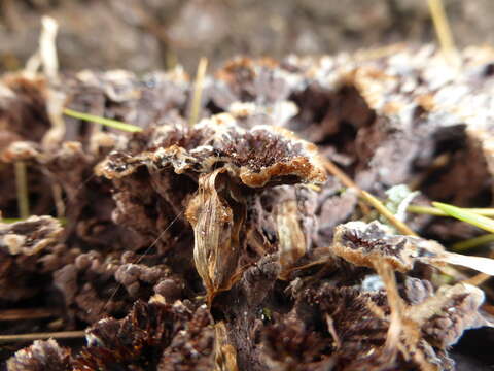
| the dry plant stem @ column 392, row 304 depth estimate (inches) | 3 |
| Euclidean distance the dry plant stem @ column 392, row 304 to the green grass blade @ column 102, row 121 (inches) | 3 |
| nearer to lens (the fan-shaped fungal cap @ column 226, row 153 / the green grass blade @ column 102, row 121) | fan-shaped fungal cap |
